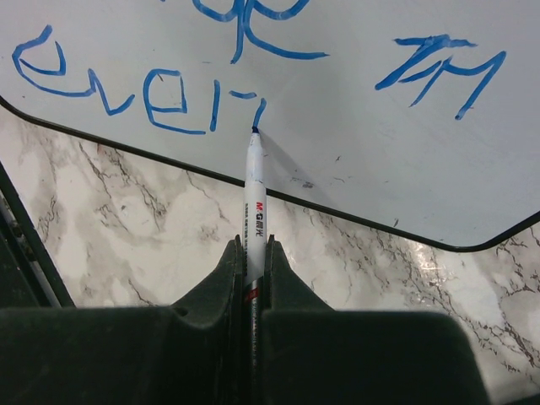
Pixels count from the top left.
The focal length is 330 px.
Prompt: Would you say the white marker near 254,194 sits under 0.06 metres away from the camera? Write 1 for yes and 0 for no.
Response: 0

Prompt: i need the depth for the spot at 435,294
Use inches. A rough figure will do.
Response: about 9 inches

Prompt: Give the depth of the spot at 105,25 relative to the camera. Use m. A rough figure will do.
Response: about 0.13 metres

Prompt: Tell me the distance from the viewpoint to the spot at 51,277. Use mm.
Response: about 283 millimetres

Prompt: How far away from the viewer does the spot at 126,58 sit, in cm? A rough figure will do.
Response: about 14 centimetres

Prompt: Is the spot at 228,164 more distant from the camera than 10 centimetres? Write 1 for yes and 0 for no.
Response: 1

